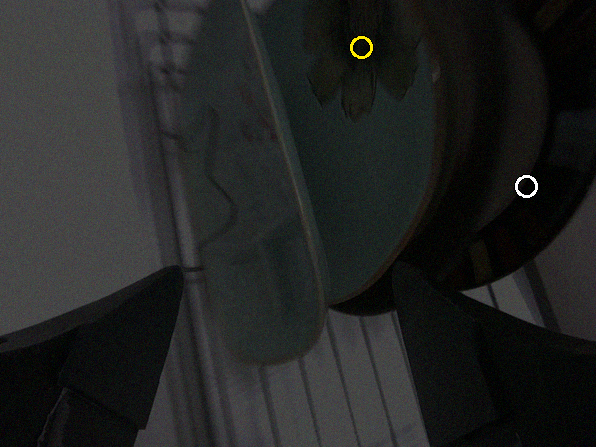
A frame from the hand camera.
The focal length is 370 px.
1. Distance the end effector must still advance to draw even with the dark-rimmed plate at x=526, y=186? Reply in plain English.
About 2.3 in, forward only.
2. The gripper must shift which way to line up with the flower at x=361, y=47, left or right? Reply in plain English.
Pretty sure it's right.
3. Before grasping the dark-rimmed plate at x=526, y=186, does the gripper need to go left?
Nope.
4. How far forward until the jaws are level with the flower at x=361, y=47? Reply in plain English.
5.1 in.
